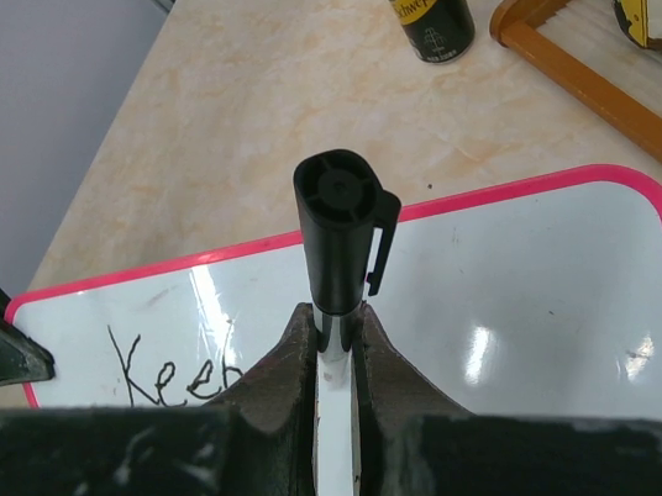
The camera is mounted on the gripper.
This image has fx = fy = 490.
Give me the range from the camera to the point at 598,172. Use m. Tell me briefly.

It's about 0.161 metres away.

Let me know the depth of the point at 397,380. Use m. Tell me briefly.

It's about 0.089 metres away.

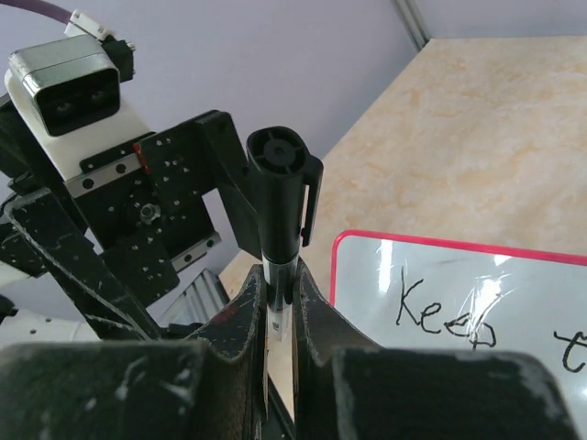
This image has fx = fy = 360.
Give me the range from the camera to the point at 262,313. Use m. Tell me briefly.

It's about 0.095 metres away.

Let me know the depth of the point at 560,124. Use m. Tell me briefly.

It's about 0.479 metres away.

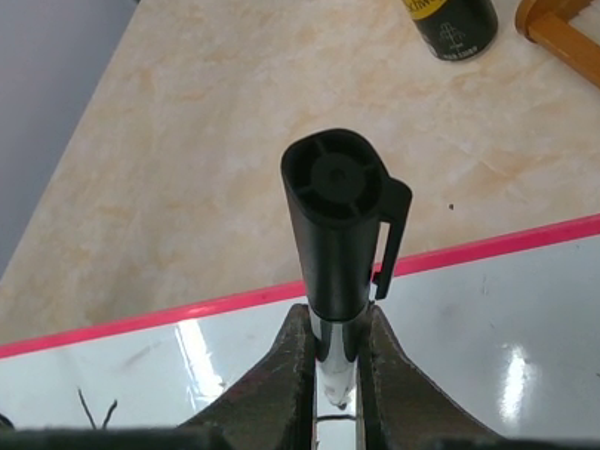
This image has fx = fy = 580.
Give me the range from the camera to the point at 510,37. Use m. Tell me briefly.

It's about 0.430 metres away.

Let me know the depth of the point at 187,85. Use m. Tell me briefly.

It's about 0.657 metres away.

